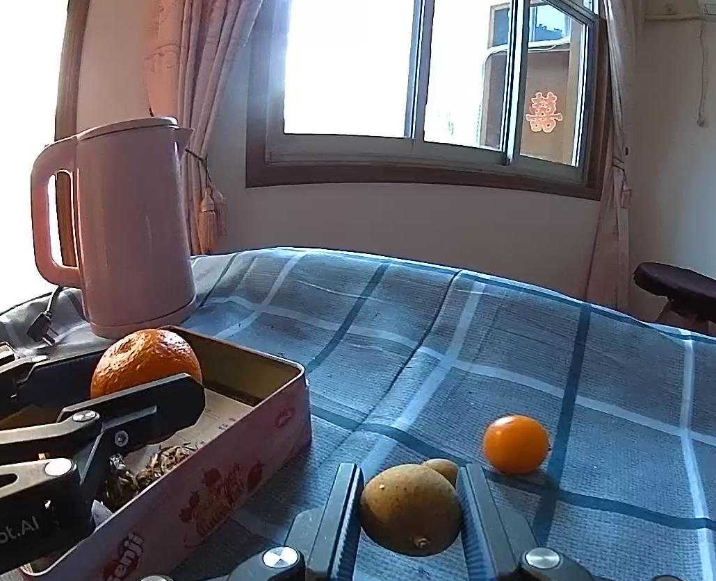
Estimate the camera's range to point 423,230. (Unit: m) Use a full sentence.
The depth of point 423,230 is 1.53 metres.
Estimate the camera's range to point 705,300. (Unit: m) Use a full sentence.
The depth of point 705,300 is 1.39 metres.
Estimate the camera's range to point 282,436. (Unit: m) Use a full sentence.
The depth of point 282,436 is 0.23 metres.
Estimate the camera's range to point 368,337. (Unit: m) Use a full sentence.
The depth of point 368,337 is 0.37 metres.
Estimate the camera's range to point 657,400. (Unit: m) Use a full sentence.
The depth of point 657,400 is 0.27 metres.
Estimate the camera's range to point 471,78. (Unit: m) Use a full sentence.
The depth of point 471,78 is 1.57 metres.
